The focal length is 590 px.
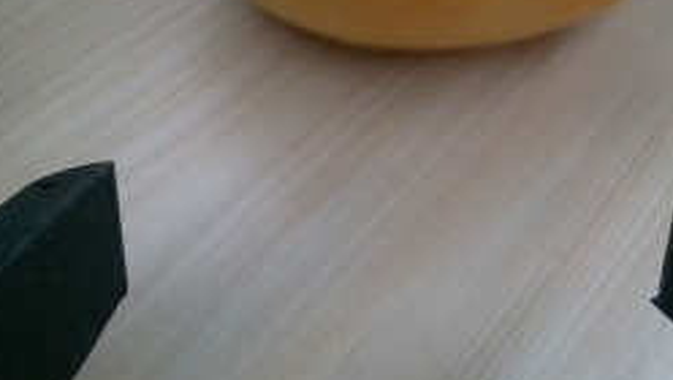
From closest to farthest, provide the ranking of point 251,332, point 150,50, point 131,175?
point 251,332 < point 131,175 < point 150,50

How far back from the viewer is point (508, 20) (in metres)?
0.168

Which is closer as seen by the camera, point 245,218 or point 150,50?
point 245,218

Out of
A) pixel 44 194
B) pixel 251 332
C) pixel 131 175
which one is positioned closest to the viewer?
pixel 44 194

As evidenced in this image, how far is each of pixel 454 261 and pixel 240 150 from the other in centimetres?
7.2

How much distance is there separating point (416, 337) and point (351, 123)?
0.070 m

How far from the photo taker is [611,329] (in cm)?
15.9

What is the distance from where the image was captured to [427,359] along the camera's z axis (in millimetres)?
153

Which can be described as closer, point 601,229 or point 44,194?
point 44,194

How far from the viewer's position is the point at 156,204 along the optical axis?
170 mm

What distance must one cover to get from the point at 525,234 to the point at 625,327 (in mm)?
35

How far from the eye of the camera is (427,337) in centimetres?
15.5

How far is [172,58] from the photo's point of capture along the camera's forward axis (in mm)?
197

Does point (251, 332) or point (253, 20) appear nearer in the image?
point (251, 332)

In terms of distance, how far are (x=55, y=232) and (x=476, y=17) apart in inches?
5.07

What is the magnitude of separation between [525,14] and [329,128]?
0.067 metres

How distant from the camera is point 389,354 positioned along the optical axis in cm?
15.3

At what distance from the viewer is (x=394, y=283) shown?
0.532 feet

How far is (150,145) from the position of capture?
0.589ft

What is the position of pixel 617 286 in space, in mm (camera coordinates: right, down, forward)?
(78, 27, 165)

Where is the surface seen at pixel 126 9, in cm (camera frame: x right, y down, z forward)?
(-7.5, -6.4, 20.7)

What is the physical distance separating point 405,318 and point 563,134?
0.082 metres

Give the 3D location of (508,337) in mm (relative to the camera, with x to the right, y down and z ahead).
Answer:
(45, 39, 156)
